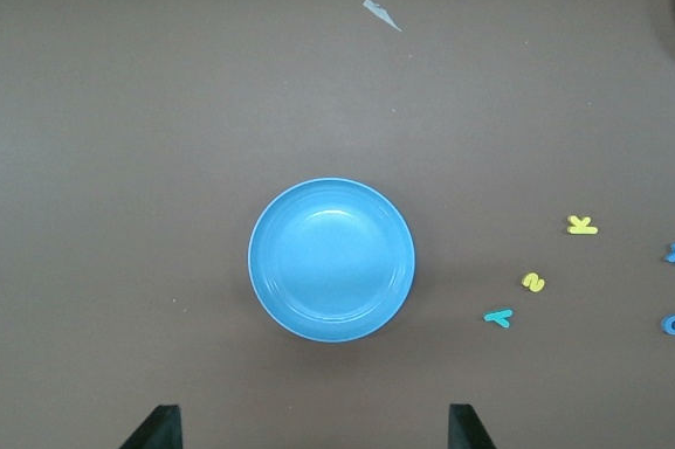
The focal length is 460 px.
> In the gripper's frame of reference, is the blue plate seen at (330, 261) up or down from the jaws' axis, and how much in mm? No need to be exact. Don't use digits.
Up six millimetres.
